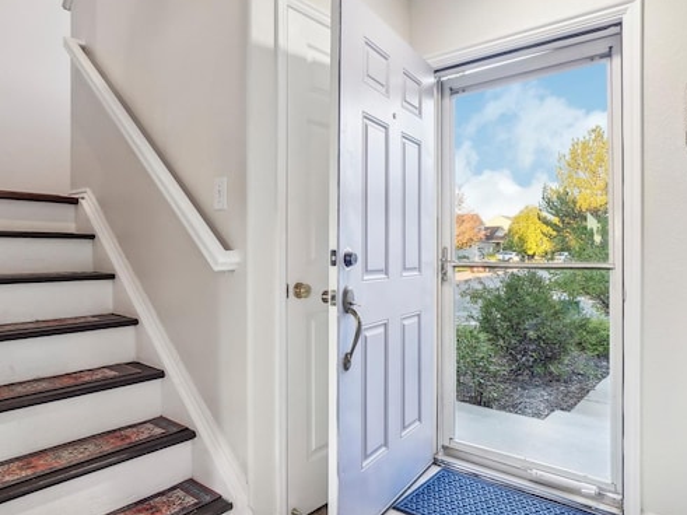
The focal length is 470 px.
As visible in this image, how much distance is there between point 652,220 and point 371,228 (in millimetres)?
1030

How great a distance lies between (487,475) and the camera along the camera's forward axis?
85.7 inches

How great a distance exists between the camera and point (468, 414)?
2377mm

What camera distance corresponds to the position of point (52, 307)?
2.01 metres

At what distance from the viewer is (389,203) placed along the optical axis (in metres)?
1.85

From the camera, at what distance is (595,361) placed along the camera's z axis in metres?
2.02

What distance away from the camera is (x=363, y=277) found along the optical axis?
1695mm

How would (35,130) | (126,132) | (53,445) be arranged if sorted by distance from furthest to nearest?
(35,130) > (126,132) > (53,445)

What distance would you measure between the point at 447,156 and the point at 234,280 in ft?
4.26

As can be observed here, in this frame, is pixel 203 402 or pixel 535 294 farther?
pixel 535 294

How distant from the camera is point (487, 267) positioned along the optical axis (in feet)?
7.43

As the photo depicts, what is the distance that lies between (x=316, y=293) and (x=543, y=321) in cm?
107

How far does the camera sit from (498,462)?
223 centimetres

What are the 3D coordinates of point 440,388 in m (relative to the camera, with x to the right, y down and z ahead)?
(0.49, 0.67, 2.39)

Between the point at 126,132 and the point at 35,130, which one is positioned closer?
the point at 126,132

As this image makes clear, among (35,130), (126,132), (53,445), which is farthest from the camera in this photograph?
(35,130)

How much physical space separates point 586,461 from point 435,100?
1814 millimetres

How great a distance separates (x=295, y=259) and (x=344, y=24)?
0.84m

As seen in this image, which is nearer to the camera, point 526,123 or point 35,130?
point 526,123

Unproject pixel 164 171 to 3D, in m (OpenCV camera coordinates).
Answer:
(-0.70, -0.34, 1.84)

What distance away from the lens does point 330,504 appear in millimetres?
1550

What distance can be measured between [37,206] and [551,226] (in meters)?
2.55

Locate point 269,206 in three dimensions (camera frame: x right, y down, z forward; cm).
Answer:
(-27, -19, 170)
